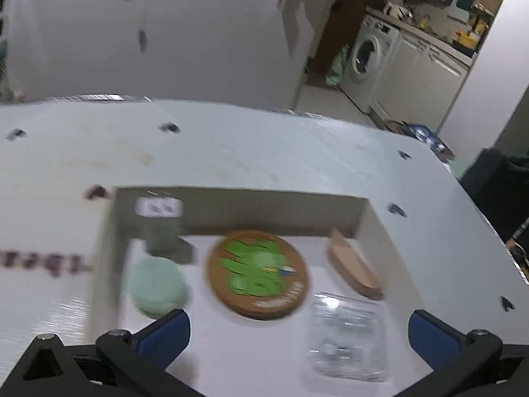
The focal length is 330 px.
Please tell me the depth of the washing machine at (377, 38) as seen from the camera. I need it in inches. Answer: Looks like 93.7 in.
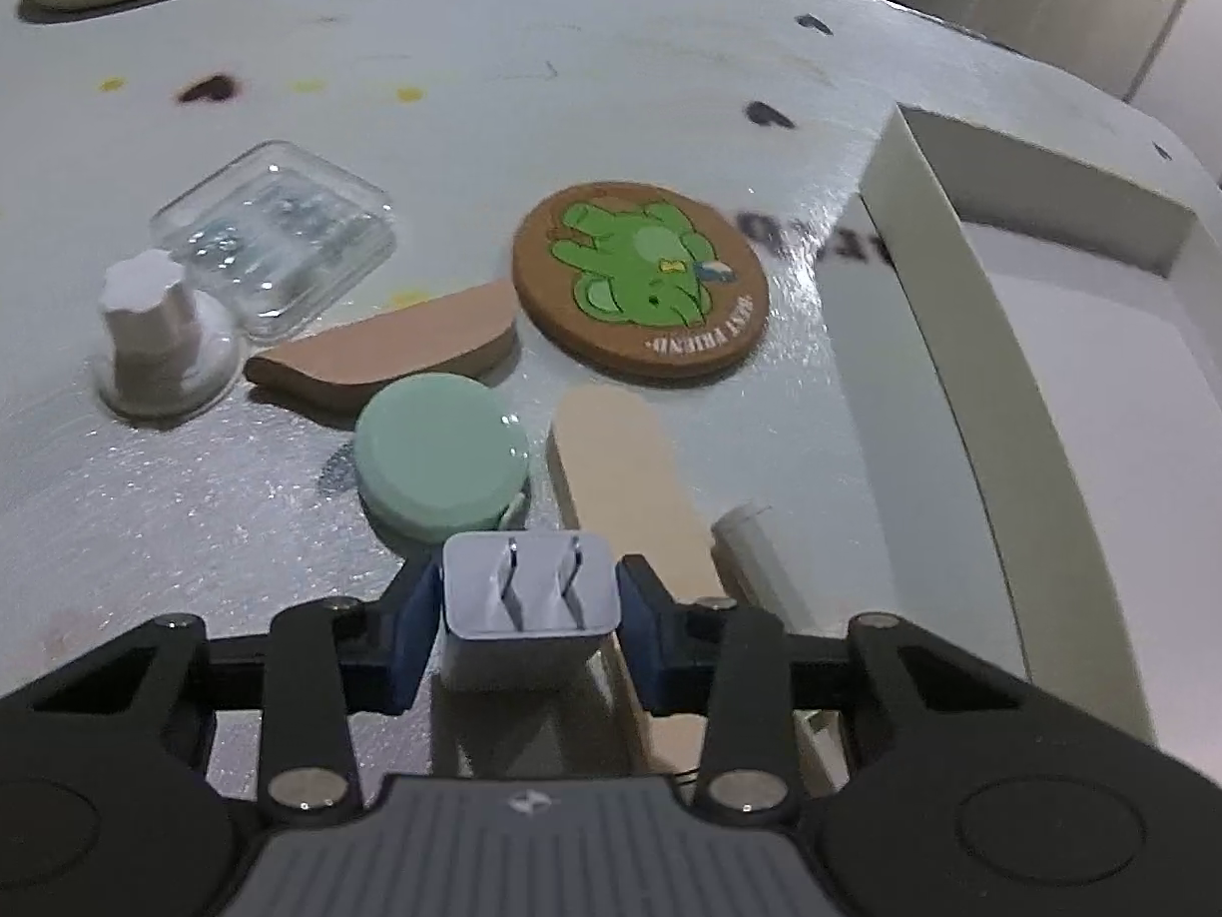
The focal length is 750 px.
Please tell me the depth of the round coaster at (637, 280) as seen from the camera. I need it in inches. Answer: Looks like 10.4 in.
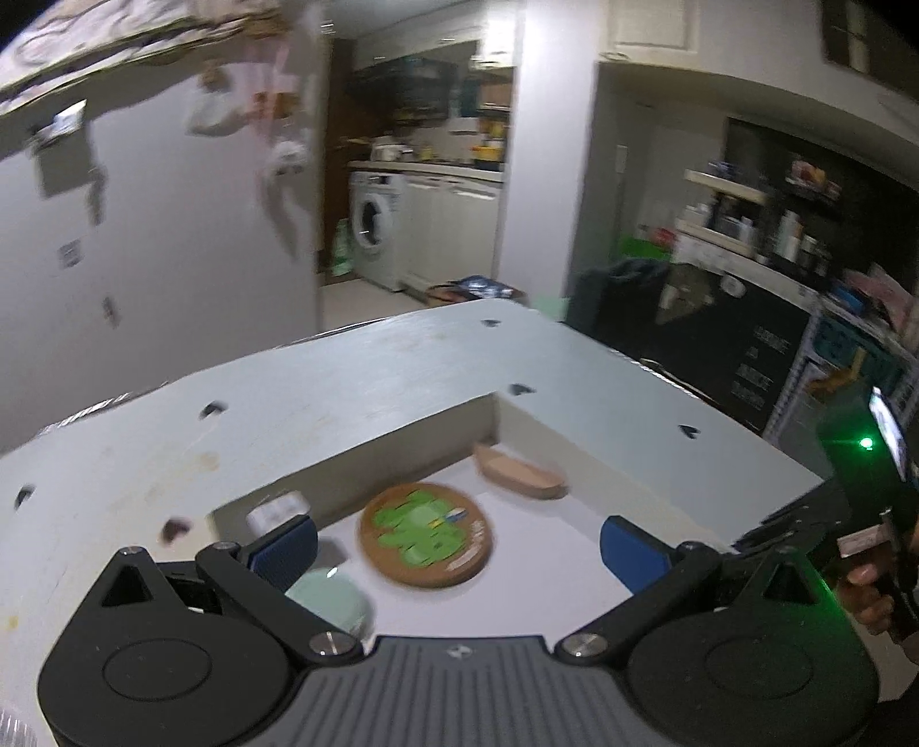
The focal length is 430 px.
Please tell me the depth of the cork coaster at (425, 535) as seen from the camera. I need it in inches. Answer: Looks like 11.8 in.
